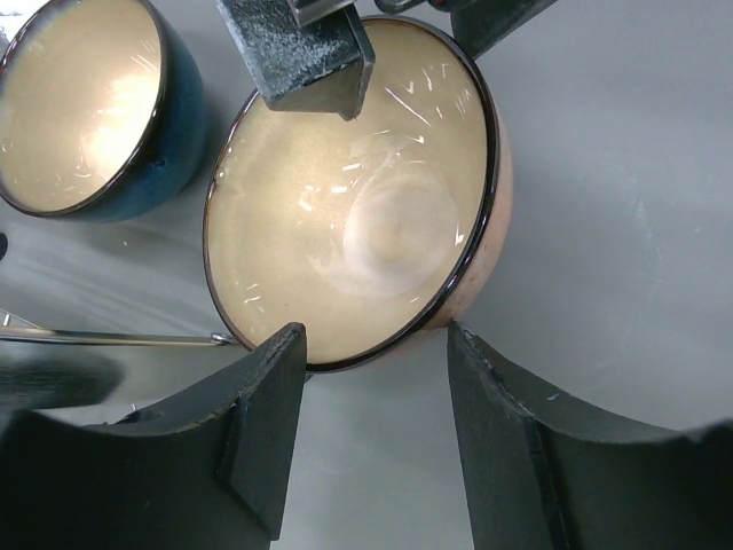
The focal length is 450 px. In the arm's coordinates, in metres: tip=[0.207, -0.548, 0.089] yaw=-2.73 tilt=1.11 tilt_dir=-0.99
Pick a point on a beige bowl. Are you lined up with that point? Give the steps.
Beige bowl: pixel (360, 229)
Spot straight below the gripper: (390, 337)
Offset right in the image ~ -0.021 m
Offset up in the image ~ 0.050 m
Image right, in the arm's axes = (cos(yaw), sin(yaw)) = (cos(-2.73), sin(-2.73)) = (-0.916, -0.400)
Image up, in the arm's axes = (-sin(yaw), cos(yaw)) = (0.400, -0.916)
Move = offset right * image right + offset up * image up = -0.021 * (-0.916, -0.400) + 0.050 * (0.400, -0.916) = (0.039, -0.037) m
New position = tip + move = (0.207, -0.548) + (0.039, -0.037) = (0.246, -0.585) m
Length of the move = sqrt(0.039**2 + (-0.037)**2) = 0.054 m
Lined up (within 0.02 m)? 0.054 >= 0.02, so no
